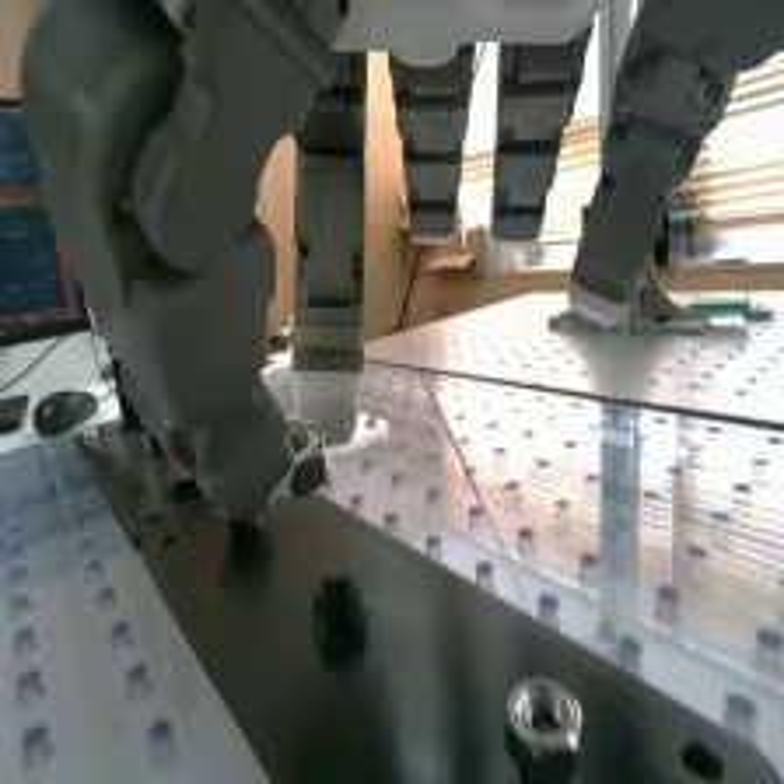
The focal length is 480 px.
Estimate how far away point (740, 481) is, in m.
0.188
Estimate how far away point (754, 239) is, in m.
2.062
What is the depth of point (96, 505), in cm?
24.6
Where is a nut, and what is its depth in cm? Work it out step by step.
Position in the image: (547, 736)
Edge pixels: (505, 729), (579, 729)
Size in pixels = 579 − 505 = 74 px
Physical size ≈ 1.2 cm
Distance = focal length × physical size ÷ size in pixels = 480 × 1.2 ÷ 74 = 7.8 cm
